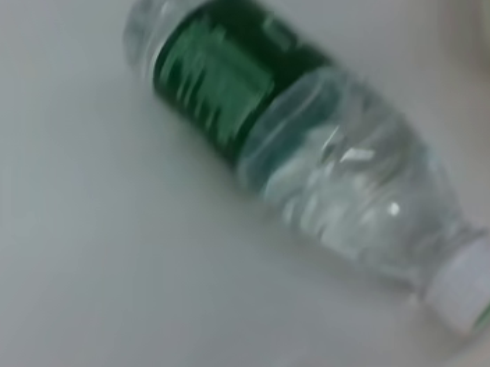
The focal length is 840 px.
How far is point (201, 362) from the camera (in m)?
0.312
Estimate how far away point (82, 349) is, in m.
0.320
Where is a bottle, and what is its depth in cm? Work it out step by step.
Position in the image: (309, 138)
Edges: (273, 207), (373, 91)
Apparent size = √((373 - 273)² + (207 - 91)²) = 153 px
Real size ≈ 5.5 cm
Distance from the camera = focal length · real size / apparent size = 840 · 5.5 / 153 = 30.2 cm
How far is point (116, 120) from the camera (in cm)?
38.0
